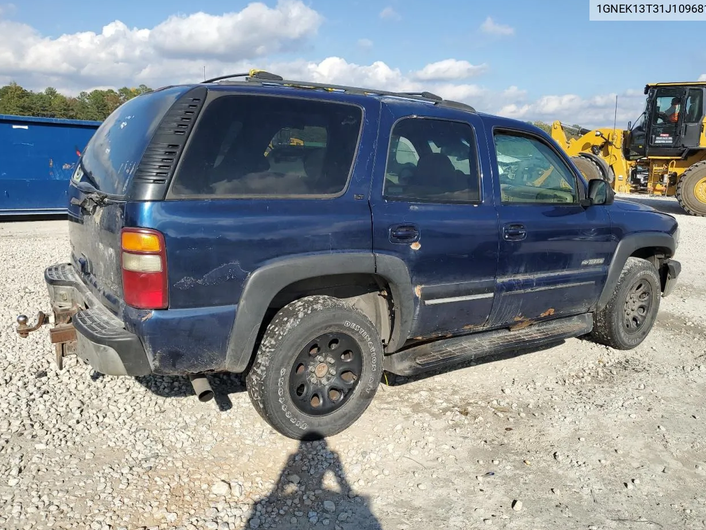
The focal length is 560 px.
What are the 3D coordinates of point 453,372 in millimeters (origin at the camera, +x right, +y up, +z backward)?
(798, -854, -4453)

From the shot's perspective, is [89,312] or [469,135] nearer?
[89,312]

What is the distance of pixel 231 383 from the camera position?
159 inches

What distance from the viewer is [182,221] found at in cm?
272

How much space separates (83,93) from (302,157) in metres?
60.7

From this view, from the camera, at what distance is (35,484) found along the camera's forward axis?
2.82 metres

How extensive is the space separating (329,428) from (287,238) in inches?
47.5

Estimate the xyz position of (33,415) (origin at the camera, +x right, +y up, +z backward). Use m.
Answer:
(-1.96, -0.92, -3.46)

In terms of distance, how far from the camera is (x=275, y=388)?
3.14 metres

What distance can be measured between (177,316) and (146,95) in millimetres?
1441

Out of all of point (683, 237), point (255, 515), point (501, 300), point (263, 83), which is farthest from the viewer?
point (683, 237)

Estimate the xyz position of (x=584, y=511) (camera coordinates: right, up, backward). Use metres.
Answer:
(1.16, -1.24, -2.83)

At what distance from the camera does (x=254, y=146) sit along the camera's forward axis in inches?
119

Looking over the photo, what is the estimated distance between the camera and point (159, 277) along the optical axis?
272 cm

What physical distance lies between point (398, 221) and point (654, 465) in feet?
6.73

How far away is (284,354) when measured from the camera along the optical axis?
312cm

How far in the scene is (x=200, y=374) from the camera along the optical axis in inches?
124

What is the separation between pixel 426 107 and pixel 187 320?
2071 millimetres

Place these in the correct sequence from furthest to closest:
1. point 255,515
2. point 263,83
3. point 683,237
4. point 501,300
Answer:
1. point 683,237
2. point 501,300
3. point 263,83
4. point 255,515

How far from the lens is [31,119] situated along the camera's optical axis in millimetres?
12069

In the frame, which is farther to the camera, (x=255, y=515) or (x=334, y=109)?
(x=334, y=109)

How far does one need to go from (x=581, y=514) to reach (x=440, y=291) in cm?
146

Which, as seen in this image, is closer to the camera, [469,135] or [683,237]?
[469,135]
